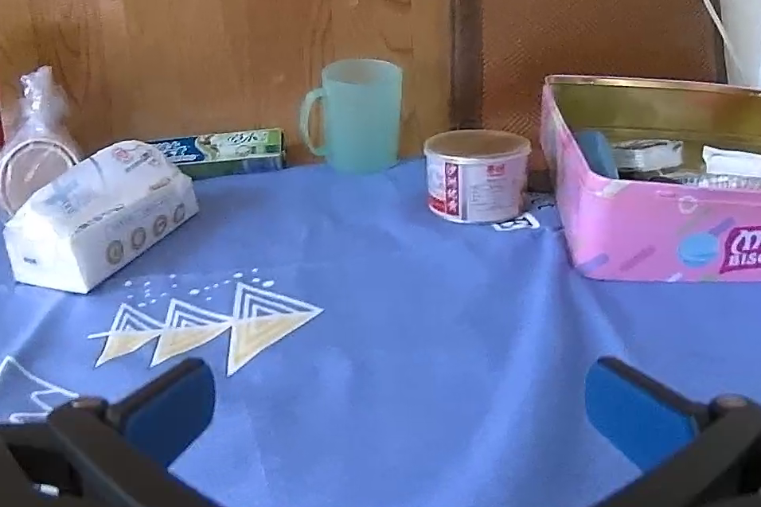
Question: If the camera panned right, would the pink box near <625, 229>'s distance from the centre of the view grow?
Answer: no

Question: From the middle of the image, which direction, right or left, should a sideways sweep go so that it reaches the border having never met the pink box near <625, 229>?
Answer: left

